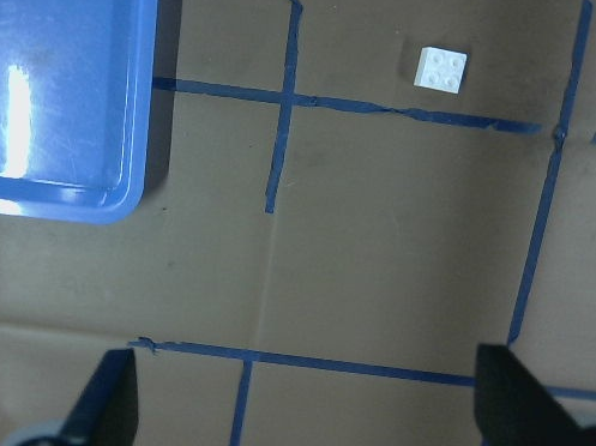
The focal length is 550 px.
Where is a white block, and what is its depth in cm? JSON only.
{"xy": [441, 67], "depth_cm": 44.5}
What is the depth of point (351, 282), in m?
0.499
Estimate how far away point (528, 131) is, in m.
0.475
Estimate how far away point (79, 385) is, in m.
0.518
